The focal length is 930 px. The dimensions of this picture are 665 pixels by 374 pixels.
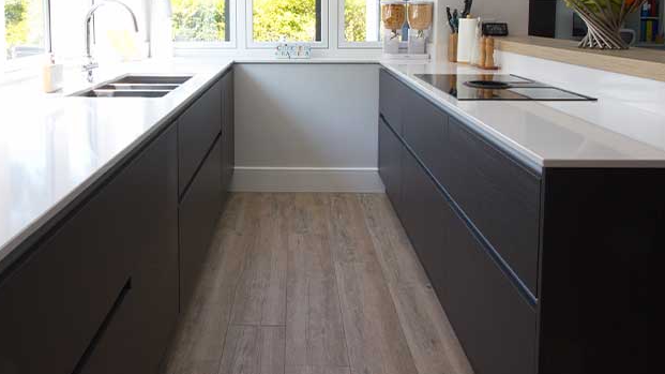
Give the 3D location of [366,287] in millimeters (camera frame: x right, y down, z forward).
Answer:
(145, 426, 3932)

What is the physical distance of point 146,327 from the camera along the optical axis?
8.12ft

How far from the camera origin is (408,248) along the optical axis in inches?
181

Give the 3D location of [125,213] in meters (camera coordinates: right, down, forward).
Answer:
(-0.48, 0.06, 2.17)

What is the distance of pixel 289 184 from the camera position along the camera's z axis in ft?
19.8

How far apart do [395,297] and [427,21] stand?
7.16 feet

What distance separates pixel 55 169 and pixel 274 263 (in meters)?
2.51

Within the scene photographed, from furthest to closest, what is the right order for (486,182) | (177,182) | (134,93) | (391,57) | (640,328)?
(391,57), (134,93), (177,182), (486,182), (640,328)

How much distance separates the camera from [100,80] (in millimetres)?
4097

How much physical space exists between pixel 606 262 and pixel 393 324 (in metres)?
1.66

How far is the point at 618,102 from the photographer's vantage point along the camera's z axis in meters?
3.00

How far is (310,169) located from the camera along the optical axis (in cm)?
601

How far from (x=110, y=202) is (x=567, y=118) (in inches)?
53.5

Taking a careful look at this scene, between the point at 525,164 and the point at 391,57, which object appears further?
the point at 391,57

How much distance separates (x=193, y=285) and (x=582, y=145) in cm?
195

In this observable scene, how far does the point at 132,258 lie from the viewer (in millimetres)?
2249

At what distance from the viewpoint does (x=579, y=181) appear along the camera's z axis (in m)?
1.86

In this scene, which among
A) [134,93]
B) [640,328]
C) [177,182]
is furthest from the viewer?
[134,93]

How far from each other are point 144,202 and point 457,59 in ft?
9.90

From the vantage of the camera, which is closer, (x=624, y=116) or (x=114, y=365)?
(x=114, y=365)

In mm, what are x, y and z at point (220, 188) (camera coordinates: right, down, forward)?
(-585, 5, 4875)

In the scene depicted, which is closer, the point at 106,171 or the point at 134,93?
the point at 106,171

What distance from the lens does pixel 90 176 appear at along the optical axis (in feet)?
5.89
